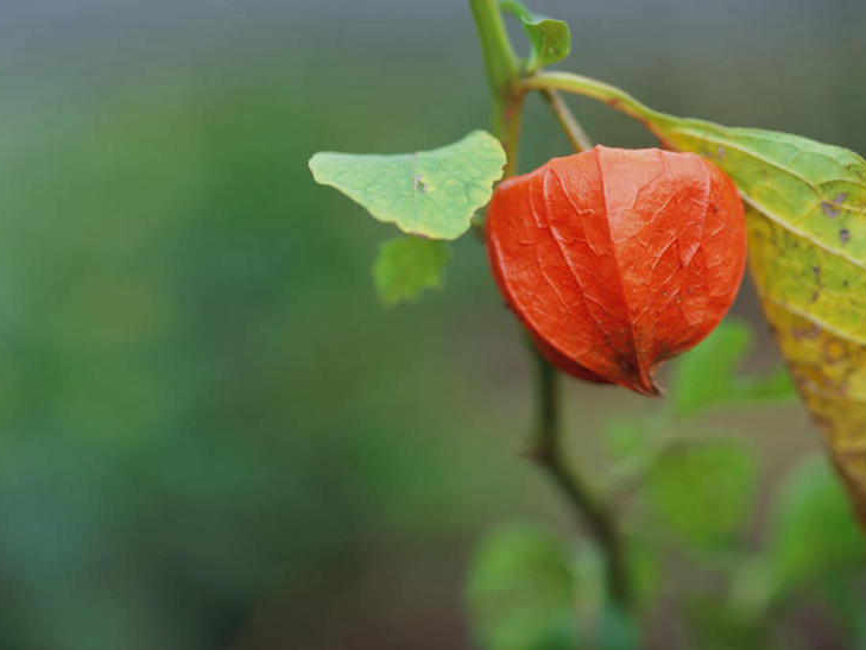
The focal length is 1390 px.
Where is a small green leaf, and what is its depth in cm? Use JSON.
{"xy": [419, 183], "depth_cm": 26.8}
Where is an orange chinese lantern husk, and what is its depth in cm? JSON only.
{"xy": [617, 258], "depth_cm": 27.5}
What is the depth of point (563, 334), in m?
0.282
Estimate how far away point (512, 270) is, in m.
0.282
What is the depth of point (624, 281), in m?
0.275
